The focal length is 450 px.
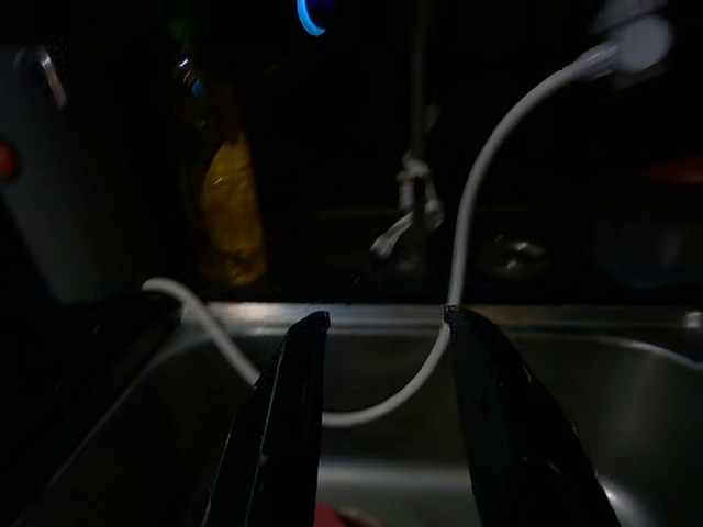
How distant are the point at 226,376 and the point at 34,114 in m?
0.276

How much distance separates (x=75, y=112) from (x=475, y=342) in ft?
1.341

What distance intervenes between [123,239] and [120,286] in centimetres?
4.6

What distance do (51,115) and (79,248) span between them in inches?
4.62

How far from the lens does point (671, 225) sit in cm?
37.3

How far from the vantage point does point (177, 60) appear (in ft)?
1.269

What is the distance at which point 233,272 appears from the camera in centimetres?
46.3

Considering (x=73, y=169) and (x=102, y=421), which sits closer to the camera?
(x=102, y=421)

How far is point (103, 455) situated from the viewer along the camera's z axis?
32.8cm

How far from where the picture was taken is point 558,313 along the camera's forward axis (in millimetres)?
395

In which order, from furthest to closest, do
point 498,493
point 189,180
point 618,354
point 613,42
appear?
point 189,180
point 618,354
point 613,42
point 498,493

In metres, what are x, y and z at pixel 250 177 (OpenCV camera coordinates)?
(-0.096, -0.073, 0.427)

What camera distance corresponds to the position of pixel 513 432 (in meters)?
0.068

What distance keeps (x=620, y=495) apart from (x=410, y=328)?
244 millimetres

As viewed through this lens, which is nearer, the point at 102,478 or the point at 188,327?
the point at 102,478

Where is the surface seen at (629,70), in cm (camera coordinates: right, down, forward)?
(17.5, -11.3, 27.6)

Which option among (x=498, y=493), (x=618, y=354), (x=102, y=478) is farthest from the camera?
(x=618, y=354)

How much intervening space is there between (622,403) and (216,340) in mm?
369

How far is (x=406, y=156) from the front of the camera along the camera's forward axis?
41.1 centimetres

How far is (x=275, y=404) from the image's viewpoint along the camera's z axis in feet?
0.234

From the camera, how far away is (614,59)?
0.277m

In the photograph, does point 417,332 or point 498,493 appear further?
point 417,332

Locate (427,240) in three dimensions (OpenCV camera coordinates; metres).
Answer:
(0.069, -0.010, 0.395)
